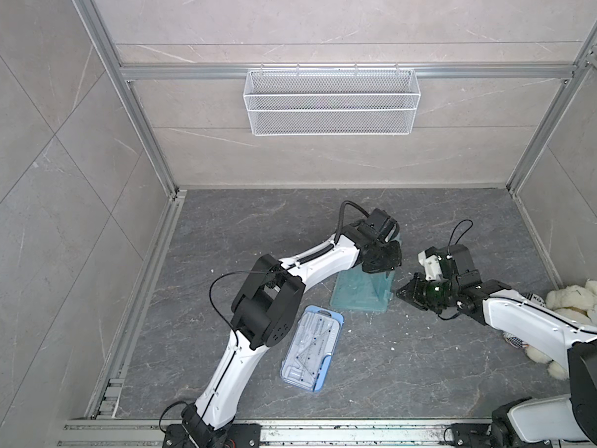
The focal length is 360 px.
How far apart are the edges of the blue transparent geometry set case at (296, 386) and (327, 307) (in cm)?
20.3
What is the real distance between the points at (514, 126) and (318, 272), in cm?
84.0
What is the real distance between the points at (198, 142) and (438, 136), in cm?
75.7
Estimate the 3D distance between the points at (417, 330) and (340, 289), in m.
0.22
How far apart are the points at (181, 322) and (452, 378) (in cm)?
68.3
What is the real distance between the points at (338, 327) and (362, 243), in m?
0.28
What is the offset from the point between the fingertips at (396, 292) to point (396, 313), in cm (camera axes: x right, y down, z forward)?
0.8, 6.5, 4.7
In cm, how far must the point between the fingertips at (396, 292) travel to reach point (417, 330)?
11.7
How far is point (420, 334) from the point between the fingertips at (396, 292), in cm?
12.5
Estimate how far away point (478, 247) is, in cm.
107.6
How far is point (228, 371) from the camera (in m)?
0.61
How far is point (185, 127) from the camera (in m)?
1.09
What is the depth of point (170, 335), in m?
0.91
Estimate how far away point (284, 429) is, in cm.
78.2
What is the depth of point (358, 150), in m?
1.15
